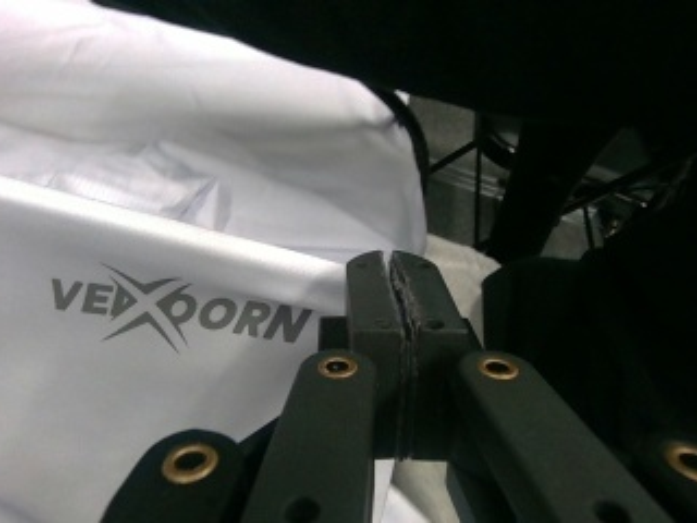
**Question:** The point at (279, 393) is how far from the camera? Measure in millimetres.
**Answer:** 153 mm.

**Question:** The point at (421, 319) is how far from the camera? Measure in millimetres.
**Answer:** 86 mm.

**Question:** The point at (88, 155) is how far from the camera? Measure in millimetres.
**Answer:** 250 mm.

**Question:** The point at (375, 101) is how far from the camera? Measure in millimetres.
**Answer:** 352 mm.

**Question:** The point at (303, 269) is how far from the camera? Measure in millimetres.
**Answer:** 147 mm.

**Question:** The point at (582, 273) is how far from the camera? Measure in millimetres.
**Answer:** 354 mm.

